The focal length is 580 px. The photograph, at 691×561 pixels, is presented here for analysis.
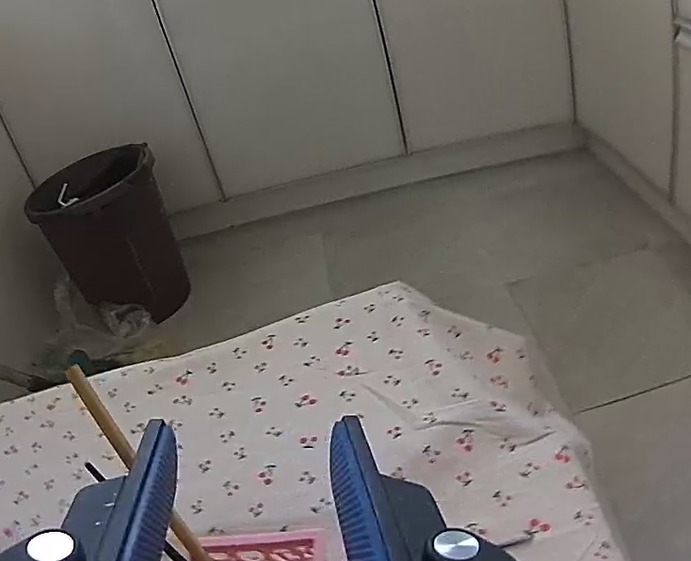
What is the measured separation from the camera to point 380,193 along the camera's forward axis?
4.224 ft

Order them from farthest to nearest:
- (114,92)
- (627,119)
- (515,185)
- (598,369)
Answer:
(515,185) > (114,92) > (627,119) > (598,369)

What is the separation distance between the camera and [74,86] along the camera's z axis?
1.03m

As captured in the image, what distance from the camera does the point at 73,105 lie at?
1.05 metres

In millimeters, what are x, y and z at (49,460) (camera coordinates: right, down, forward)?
(-271, 169, 470)

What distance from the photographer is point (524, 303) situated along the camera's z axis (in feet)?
3.01

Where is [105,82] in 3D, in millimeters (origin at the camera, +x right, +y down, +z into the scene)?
(-464, -401, 1038)

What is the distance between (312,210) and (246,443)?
2.910 ft

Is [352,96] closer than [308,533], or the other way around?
[308,533]

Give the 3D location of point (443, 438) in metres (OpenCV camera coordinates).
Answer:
(0.076, 0.116, 0.420)

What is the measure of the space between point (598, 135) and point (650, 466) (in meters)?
0.75

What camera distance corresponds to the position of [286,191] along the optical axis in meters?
1.25

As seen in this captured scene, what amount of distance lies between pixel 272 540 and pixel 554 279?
0.79 meters

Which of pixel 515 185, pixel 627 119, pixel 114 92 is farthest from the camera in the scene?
pixel 515 185

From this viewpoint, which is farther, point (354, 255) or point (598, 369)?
point (354, 255)

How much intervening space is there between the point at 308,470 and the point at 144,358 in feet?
2.04

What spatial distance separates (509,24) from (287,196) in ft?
1.99

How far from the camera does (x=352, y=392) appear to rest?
47.7 centimetres

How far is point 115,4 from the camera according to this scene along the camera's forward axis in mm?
952

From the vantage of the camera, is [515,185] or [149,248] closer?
[149,248]

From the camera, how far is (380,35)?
1066 millimetres

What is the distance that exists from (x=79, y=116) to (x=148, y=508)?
1.17 metres

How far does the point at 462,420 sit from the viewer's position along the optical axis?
0.43 metres
